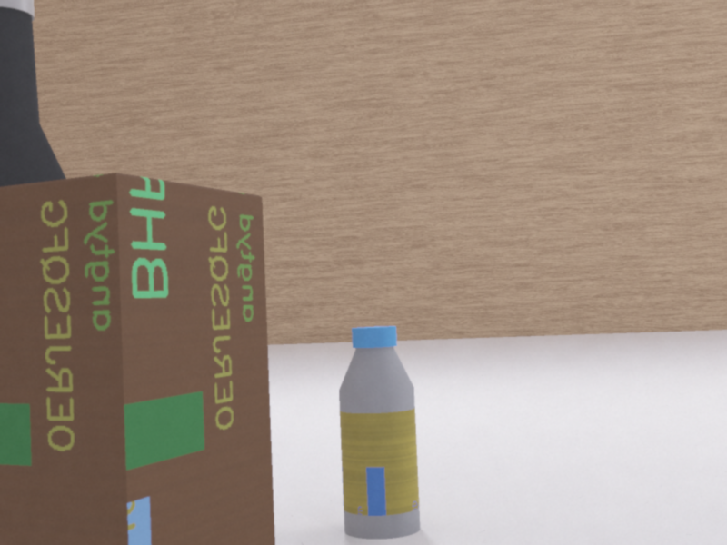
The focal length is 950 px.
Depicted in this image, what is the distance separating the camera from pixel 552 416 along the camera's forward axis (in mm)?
1201

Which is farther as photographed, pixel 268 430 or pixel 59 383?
pixel 268 430

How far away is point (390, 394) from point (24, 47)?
31.7cm

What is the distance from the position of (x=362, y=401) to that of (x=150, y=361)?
0.358m

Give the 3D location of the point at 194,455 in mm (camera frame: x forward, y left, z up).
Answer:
(285, 51, -55)

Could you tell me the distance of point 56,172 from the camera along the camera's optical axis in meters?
0.408

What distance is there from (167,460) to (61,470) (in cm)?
2.9

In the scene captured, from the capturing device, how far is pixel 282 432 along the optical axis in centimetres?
115.1

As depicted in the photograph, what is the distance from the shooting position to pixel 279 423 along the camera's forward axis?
1.242 m

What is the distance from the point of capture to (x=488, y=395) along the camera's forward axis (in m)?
1.493

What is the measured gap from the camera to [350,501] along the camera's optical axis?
62.3 centimetres

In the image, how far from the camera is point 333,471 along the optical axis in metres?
0.867

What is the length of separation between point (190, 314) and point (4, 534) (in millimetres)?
83

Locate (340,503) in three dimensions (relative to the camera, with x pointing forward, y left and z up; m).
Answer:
(0.727, 0.018, -0.177)

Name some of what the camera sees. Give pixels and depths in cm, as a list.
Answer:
- bottle [378,440]: 61.4 cm

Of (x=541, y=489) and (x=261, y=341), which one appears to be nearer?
(x=261, y=341)

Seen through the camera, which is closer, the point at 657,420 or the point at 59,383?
the point at 59,383

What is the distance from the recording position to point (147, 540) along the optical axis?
264 mm
